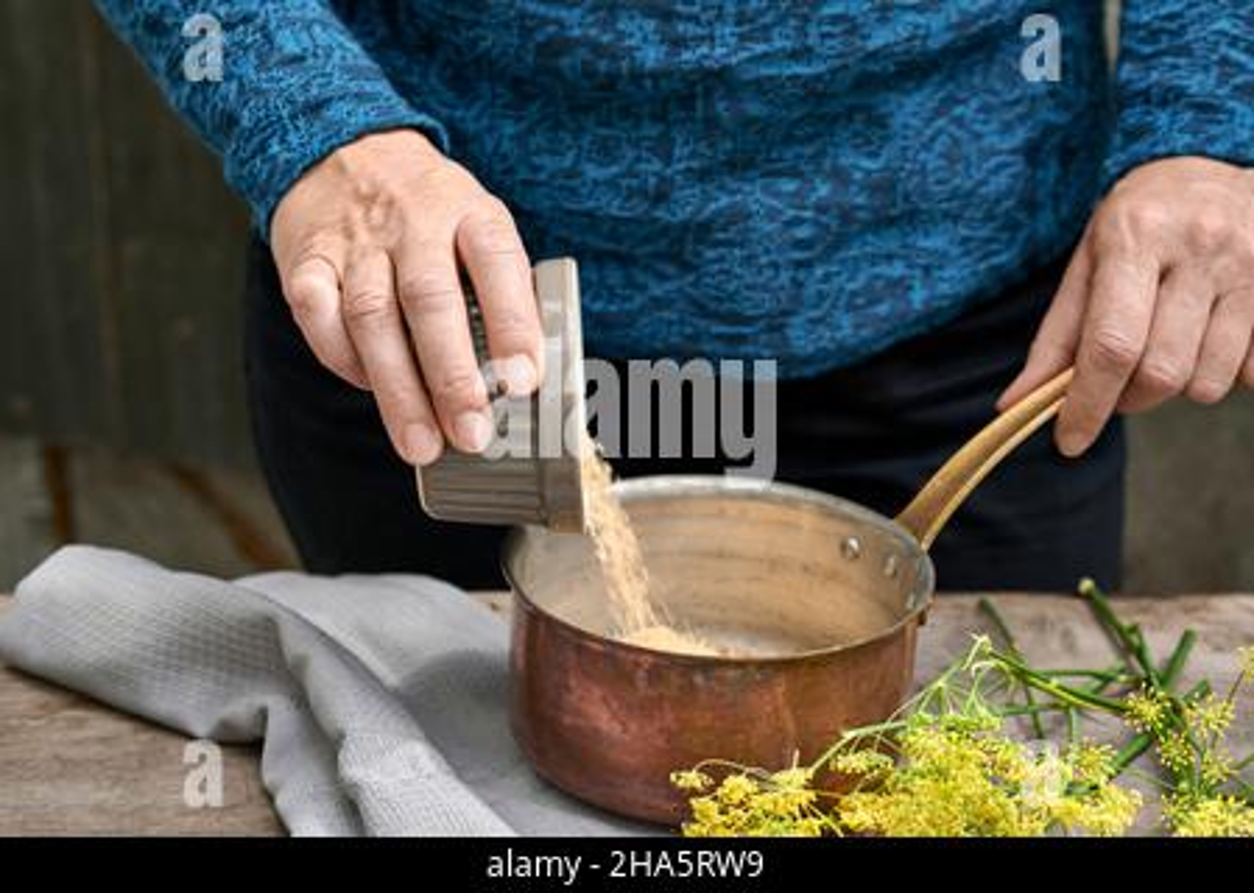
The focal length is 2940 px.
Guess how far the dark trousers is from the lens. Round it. Roughly 134 cm from the viewpoint.
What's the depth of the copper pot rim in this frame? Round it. 114 cm, roughly.
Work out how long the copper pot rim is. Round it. 17 cm.
